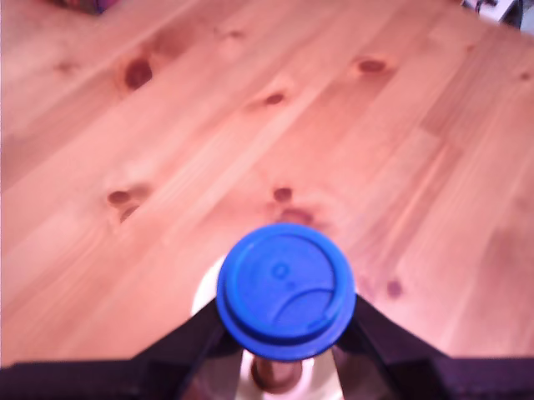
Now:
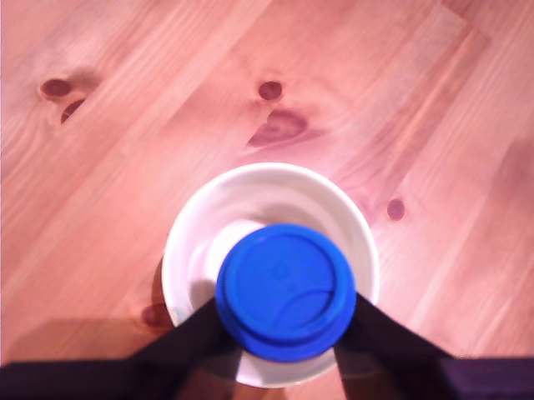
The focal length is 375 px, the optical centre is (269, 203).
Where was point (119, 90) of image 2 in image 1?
[166, 197]
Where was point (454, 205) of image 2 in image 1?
[448, 285]
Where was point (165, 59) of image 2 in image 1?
[202, 174]
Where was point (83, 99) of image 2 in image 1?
[138, 205]
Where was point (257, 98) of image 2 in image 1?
[272, 200]
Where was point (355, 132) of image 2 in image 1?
[354, 225]
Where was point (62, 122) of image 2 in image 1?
[121, 222]
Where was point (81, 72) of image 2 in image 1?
[139, 185]
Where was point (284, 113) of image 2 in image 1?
[294, 211]
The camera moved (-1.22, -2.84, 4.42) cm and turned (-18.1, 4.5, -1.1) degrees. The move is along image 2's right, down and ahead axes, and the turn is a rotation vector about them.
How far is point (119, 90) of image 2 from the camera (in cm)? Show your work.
Match in image 1: (166, 197)
Lens distortion: small
Corrected for the turn = (166, 197) rotated by (18.1, -4.5, 1.1) degrees = (127, 69)
Shift in y = 69 - 90 = -21 px
Pixels from centre = 69 - 203 = -134 px
Depth = (focal length * move down - pixels from centre * move ahead) / shift = (375 * (-2.84) - (-134) * 4.42) / (-21) = (-1065 - (-592.28)) / (-21) = -472.72 / (-21) = 22.5 cm
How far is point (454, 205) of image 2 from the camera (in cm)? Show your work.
Match in image 1: (448, 285)
Lens distortion: small
Corrected for the turn = (448, 285) rotated by (18.1, -4.5, 1.1) degrees = (410, 167)
Shift in x = 410 - 454 = -44 px
Pixels from centre = 410 - 269 = 141 px
Depth = (focal length * move right - pixels from centre * move ahead) / shift = (375 * (-1.22) - 141 * 4.42) / (-44) = (-457.5 - 623.22) / (-44) = -1080.72 / (-44) = 24.6 cm
